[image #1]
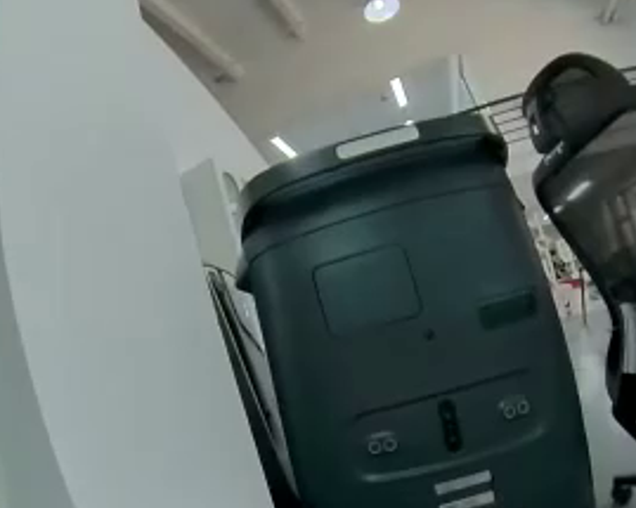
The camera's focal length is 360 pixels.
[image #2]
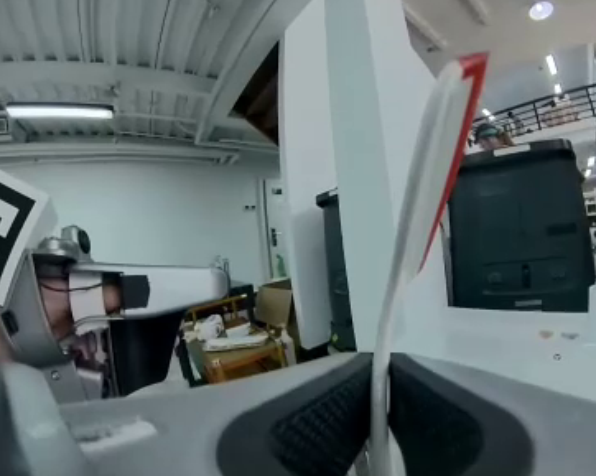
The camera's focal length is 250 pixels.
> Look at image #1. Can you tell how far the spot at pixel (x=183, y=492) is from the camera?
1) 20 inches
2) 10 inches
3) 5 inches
2)
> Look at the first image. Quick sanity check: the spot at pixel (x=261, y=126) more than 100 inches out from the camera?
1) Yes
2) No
1)
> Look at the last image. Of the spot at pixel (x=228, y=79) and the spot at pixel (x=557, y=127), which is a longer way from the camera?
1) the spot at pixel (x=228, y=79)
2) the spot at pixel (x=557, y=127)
2)
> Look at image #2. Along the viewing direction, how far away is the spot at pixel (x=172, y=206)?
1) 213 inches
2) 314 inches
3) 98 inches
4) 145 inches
4)
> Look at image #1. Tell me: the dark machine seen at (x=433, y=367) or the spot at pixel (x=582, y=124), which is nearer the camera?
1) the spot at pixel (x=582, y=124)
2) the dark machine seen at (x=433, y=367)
2)
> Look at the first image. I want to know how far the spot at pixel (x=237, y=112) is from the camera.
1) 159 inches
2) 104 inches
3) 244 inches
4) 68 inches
3)
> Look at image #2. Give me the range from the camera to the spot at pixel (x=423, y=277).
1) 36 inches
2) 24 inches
2)
